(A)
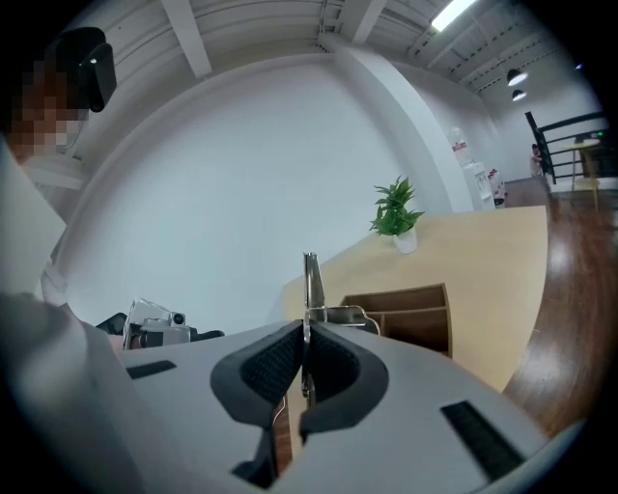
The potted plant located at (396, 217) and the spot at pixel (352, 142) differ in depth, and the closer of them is the potted plant located at (396, 217).
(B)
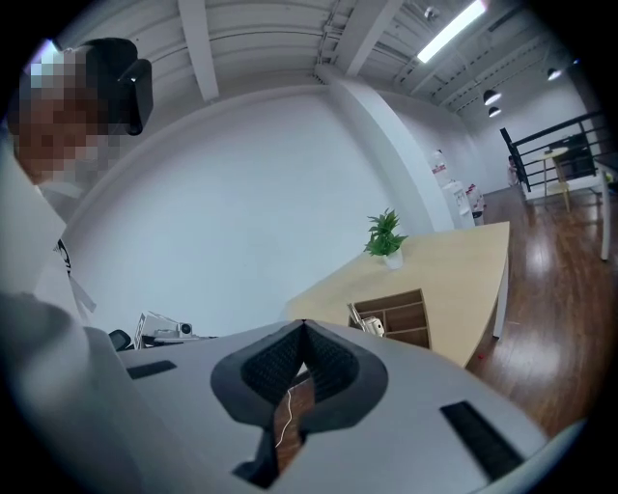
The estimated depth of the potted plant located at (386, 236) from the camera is 0.602 m.
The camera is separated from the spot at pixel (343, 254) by 1.140 m.
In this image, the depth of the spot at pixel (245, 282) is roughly 0.966 m.
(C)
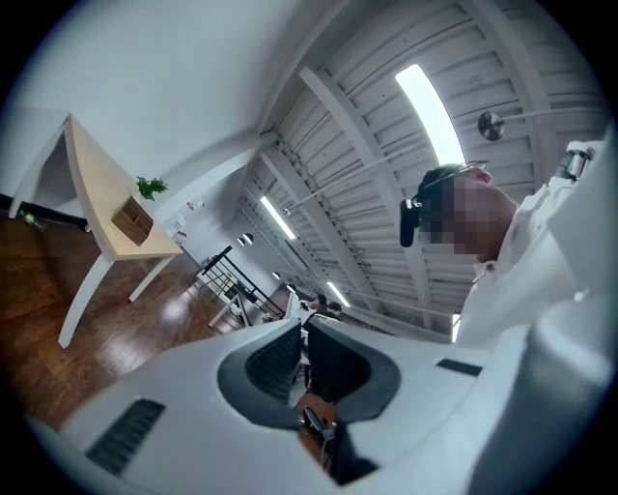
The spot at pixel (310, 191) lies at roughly 2.578 m from the camera.
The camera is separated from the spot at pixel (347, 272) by 3.075 m.
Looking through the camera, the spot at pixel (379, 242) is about 2.391 m away.
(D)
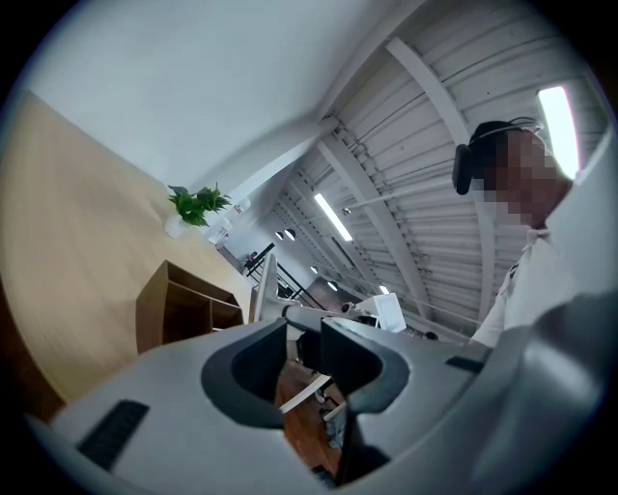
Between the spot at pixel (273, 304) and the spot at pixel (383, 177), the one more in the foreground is the spot at pixel (273, 304).
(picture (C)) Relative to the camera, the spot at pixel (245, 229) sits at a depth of 4.626 m.
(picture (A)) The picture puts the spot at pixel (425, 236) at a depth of 0.527 m.
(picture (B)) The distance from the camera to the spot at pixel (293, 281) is 1.043 m.
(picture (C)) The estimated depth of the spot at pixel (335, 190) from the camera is 2.242 m.
